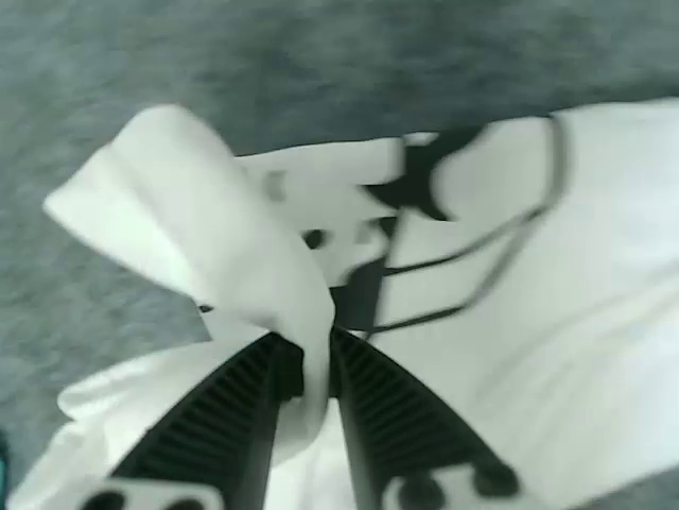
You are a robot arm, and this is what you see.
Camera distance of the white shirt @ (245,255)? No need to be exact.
14 cm.
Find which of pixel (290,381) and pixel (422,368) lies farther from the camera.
Pixel (422,368).
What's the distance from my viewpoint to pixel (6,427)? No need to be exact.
19 cm.
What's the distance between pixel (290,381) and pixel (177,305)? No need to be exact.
8 cm.
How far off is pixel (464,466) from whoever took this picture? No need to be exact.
8 cm.
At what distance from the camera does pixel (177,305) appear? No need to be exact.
18 cm.
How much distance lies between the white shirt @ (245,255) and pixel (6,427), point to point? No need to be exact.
14 cm.
